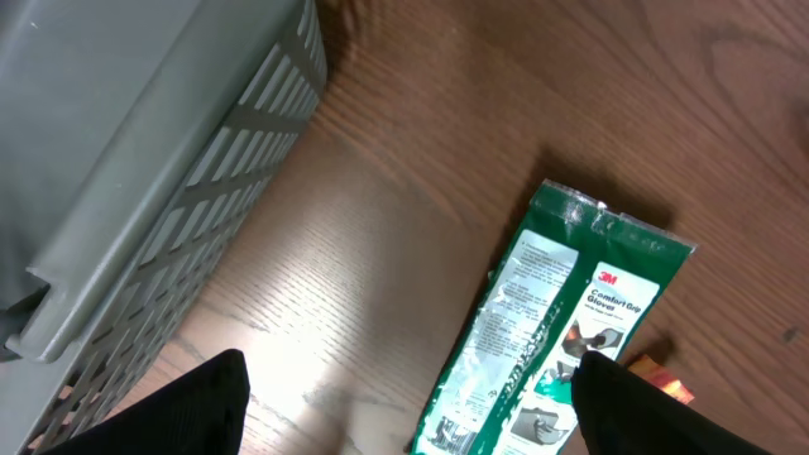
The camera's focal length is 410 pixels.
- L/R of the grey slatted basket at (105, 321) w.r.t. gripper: Left
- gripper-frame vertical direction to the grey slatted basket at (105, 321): Down
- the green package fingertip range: 290 millimetres
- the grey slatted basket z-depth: 170 millimetres
